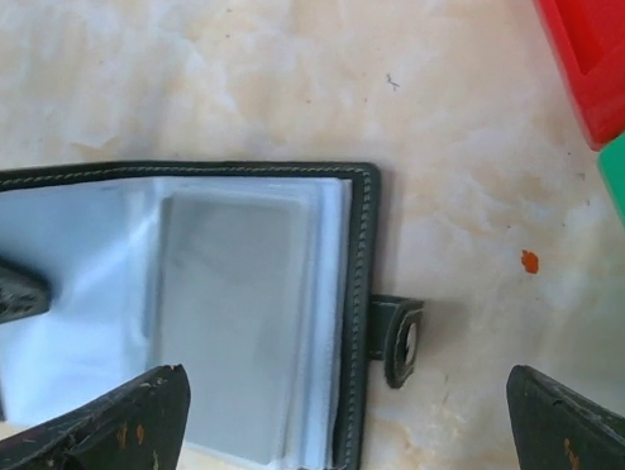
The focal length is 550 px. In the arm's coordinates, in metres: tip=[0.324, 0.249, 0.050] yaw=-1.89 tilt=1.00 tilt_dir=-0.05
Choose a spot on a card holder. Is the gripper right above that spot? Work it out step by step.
Card holder: at (382, 318)
Spot straight below the gripper: (380, 373)
Offset right in the image ≈ 0.002 m
Offset up in the image ≈ 0.017 m
Image right, in the arm's axes = (cos(yaw), sin(yaw)) = (cos(-1.89), sin(-1.89)) = (-0.314, -0.949)
Image up, in the arm's axes = (-sin(yaw), cos(yaw)) = (0.949, -0.314)
Move = offset right × image right + offset up × image up = 0.002 × (-0.314, -0.949) + 0.017 × (0.949, -0.314) = (0.016, -0.007) m
New position = tip + move = (0.324, 0.249) + (0.016, -0.007) = (0.340, 0.242) m
Length of the move = √(0.016² + (-0.007)²) = 0.017 m
Lined up (within 0.02 m)? 0.017 < 0.02, so yes
